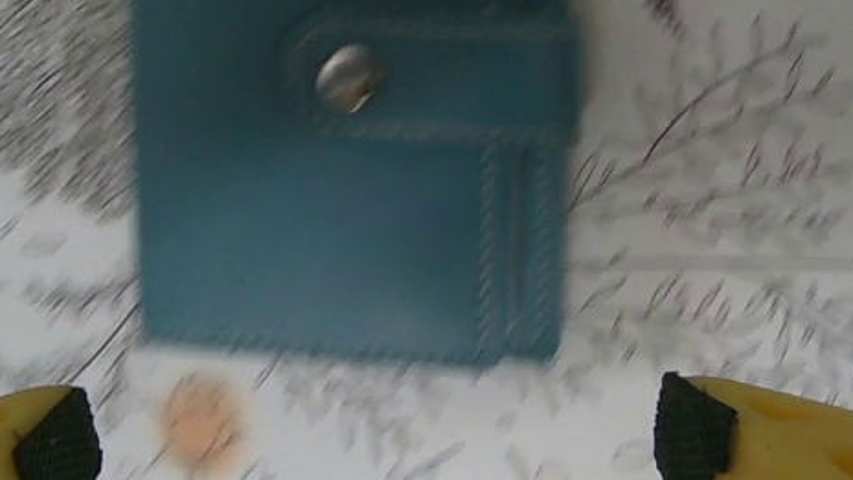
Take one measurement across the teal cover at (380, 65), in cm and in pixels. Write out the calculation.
True size: about 8.2 cm
Endpoints: (135, 73), (578, 59)
Apparent size = sqrt((578 - 135)^2 + (73 - 59)^2) = 443 px
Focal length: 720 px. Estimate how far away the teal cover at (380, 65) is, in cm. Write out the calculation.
Distance from the camera = focal length * true size / apparent size = 720 * 8.2 / 443 = 13.3 cm
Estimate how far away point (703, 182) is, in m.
0.126
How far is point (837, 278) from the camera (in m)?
0.122
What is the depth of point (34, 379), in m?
0.164
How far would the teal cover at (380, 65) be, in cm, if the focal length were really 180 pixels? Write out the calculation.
Distance from the camera = focal length * true size / apparent size = 180 * 8.2 / 443 = 3.3 cm
